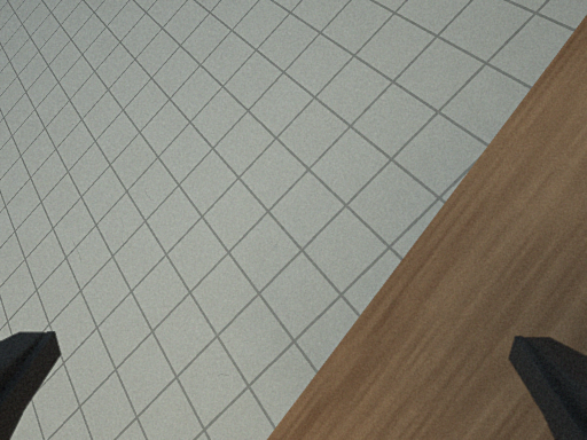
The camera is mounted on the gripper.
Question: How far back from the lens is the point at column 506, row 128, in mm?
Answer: Judging by eye, the point at column 506, row 128 is 154 millimeters from the camera.

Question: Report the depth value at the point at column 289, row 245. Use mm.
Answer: Relative to the camera, the point at column 289, row 245 sits at a depth of 178 millimeters.

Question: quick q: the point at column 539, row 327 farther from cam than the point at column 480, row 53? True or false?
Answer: false

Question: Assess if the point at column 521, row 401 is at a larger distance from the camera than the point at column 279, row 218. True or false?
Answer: false

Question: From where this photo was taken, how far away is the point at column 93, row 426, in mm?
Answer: Along the camera's viewing axis, the point at column 93, row 426 is 193 millimeters out.

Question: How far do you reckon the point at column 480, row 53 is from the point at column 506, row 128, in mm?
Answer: The real-world distance between the point at column 480, row 53 and the point at column 506, row 128 is approximately 34 millimeters.

